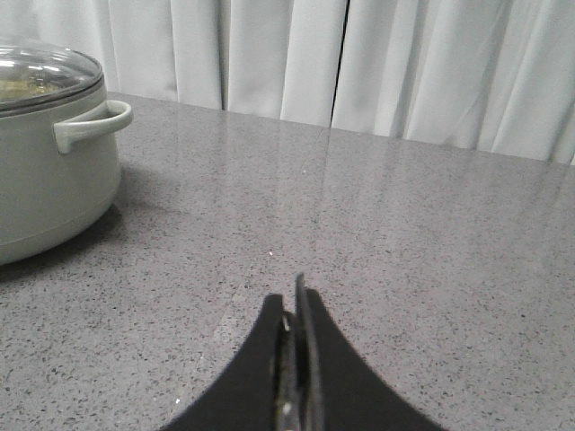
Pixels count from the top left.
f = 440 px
distance from camera to the pot ... 34 centimeters.
pixel (50, 187) camera distance ... 35 centimeters.
